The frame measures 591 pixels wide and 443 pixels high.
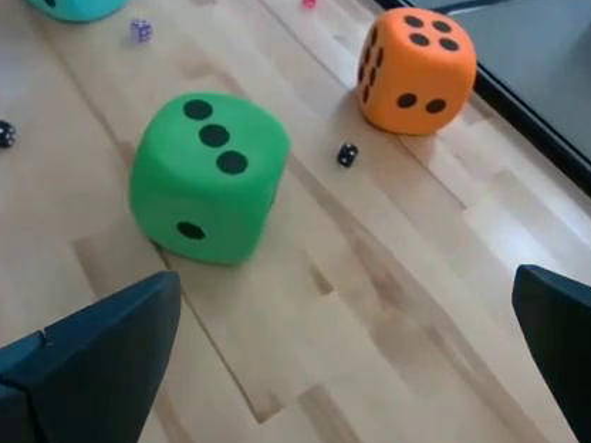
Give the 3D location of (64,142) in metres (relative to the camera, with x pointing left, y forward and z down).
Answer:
(0.166, 0.339, -0.057)

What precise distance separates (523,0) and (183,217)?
10.049 ft

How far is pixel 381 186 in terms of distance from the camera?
0.374 m

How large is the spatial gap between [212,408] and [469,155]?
1.003ft

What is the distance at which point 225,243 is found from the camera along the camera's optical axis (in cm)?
27.8

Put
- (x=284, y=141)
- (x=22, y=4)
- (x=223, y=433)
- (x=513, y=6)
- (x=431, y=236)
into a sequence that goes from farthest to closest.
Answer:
1. (x=513, y=6)
2. (x=22, y=4)
3. (x=431, y=236)
4. (x=284, y=141)
5. (x=223, y=433)

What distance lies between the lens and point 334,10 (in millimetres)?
509

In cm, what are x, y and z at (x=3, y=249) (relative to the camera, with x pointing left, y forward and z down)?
(17.6, 28.6, 1.7)

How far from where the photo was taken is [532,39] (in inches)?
95.07

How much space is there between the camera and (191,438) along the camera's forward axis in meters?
0.247

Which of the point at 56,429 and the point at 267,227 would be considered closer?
the point at 56,429

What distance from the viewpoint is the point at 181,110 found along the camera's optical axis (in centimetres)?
27.0

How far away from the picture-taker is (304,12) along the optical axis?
1.632ft

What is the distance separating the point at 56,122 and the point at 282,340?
232 mm

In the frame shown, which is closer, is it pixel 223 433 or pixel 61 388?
pixel 61 388

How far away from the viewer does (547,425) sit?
28.6 centimetres

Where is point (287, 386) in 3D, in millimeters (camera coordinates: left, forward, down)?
(4, 271, 96)

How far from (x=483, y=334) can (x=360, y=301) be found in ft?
0.294

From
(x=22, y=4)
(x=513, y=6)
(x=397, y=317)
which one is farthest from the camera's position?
(x=513, y=6)

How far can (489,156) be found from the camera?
1.382 ft

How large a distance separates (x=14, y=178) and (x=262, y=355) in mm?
204

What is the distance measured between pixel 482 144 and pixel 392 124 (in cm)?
9.6
